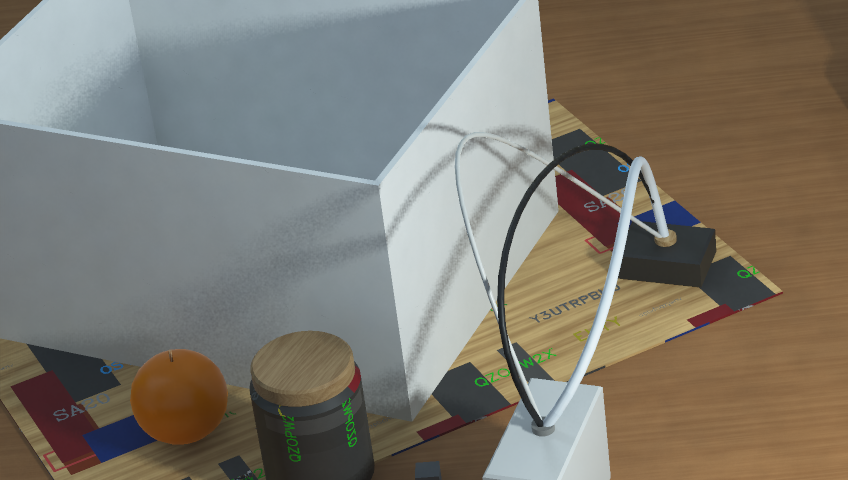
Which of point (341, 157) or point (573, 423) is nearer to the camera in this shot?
point (573, 423)

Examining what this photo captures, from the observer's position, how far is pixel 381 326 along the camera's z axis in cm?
198.3

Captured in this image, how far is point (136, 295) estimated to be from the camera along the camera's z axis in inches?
81.87

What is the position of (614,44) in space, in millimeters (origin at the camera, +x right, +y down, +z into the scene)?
(180, -184, 2469)

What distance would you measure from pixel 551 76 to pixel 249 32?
1.037 feet

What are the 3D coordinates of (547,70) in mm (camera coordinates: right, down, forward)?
(115, -158, 2443)

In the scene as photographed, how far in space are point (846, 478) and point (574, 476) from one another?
21.6 cm

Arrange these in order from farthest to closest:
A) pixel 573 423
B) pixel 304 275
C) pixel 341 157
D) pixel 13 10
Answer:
pixel 13 10, pixel 341 157, pixel 304 275, pixel 573 423

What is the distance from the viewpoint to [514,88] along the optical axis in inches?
83.12

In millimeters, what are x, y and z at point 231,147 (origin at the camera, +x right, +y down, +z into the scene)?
(-173, -83, 2358)

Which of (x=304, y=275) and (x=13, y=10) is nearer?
(x=304, y=275)

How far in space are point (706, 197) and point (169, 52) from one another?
49.3 centimetres

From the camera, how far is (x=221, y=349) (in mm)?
2073

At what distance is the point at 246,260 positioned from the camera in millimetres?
2005

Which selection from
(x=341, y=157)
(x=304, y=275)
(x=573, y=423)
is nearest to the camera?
(x=573, y=423)

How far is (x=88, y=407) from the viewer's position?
208.8cm

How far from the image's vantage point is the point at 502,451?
1845mm

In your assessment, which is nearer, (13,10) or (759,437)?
(759,437)

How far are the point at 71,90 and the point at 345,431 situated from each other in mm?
490

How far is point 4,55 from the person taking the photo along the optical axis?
2.15 meters

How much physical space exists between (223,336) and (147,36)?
1.236ft

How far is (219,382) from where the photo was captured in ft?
6.61

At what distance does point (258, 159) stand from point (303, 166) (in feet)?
0.15
